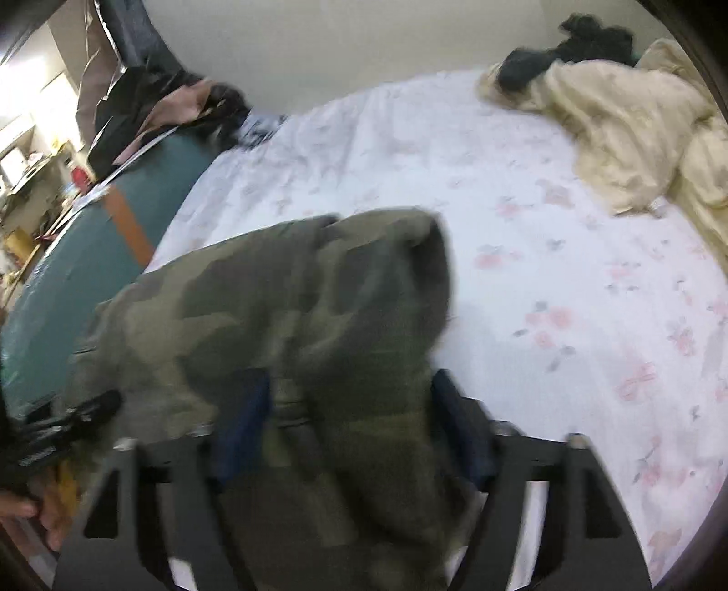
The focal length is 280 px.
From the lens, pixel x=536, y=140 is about 35.7 centimeters away.
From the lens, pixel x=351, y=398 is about 8.4 centimeters away.
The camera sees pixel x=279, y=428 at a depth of 9.0 centimeters.
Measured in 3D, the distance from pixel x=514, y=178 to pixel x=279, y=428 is 38.2 centimeters.
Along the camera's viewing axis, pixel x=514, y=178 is 30.1 centimeters out.
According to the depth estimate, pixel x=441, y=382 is 9.2 centimeters from the camera.
